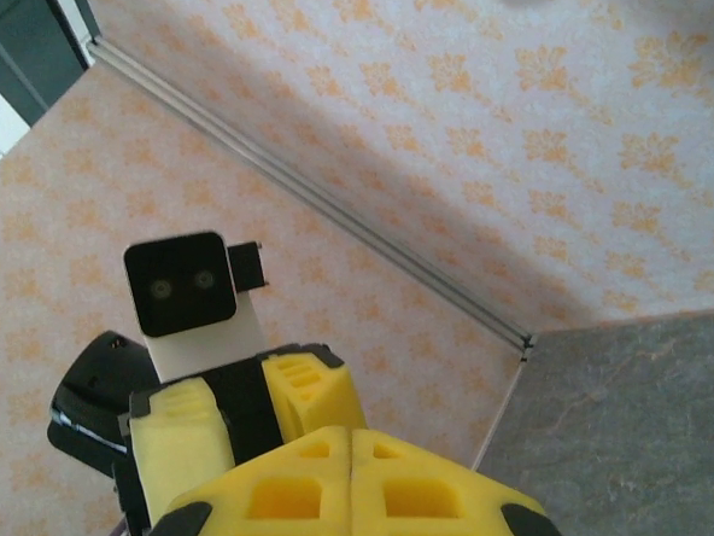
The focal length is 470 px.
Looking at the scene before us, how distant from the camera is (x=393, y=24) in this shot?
1.505 ft

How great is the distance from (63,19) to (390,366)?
2.66 meters

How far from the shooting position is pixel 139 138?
82.5 cm

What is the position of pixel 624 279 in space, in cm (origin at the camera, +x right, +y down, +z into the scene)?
(34.3, 1.5, 60.3)

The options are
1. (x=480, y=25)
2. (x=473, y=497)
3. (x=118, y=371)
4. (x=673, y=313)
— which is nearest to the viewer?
(x=473, y=497)

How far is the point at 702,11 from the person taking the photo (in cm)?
31.1

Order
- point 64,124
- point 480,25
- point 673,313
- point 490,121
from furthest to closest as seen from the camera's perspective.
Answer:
point 64,124 → point 673,313 → point 490,121 → point 480,25

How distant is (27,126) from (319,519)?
121.06 inches

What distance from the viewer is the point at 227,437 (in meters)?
0.13

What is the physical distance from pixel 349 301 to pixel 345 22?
19.25 inches

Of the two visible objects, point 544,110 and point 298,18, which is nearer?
point 544,110

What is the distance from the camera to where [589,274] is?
635mm

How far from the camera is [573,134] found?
453mm

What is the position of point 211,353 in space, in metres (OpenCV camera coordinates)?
(-0.064, 0.038, 0.208)

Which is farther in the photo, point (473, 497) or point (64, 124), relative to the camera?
point (64, 124)

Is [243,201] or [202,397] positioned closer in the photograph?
[202,397]

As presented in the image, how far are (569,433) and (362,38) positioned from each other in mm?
557

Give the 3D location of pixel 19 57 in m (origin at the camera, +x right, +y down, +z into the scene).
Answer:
(-1.839, -1.148, 2.554)

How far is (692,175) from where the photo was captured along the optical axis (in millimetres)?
418

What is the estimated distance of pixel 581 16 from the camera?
1.164 feet

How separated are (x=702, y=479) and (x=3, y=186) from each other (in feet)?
3.31

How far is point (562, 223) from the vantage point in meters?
0.58

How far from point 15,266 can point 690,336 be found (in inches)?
37.68
